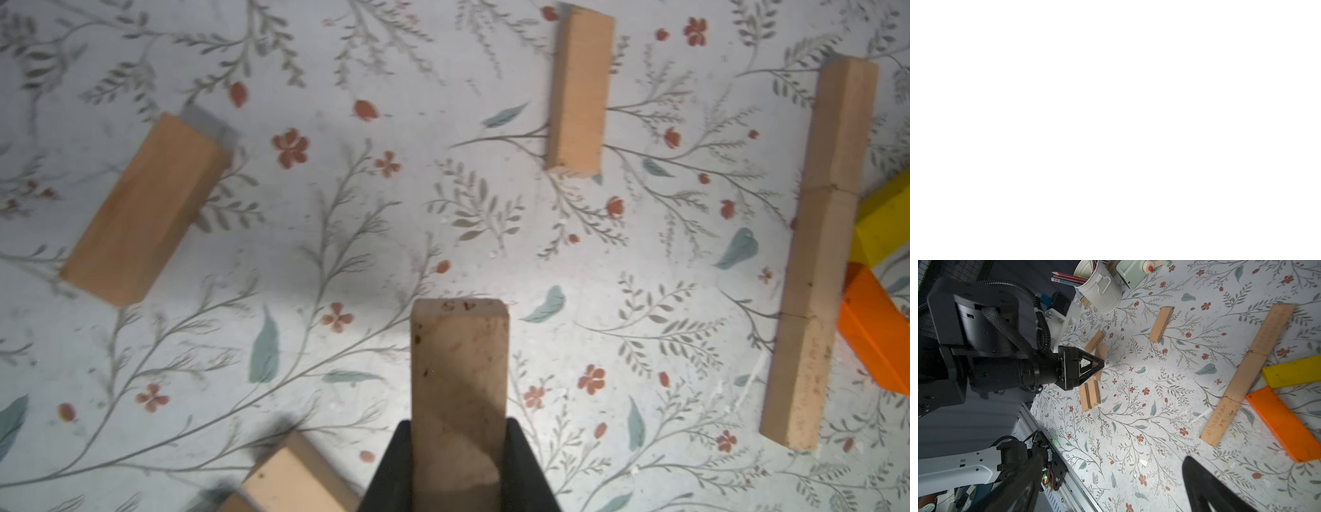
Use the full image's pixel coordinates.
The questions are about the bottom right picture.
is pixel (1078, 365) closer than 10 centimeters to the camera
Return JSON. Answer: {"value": false}
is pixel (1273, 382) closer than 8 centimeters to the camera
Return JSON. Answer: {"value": false}
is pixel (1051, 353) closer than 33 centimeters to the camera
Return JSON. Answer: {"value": true}
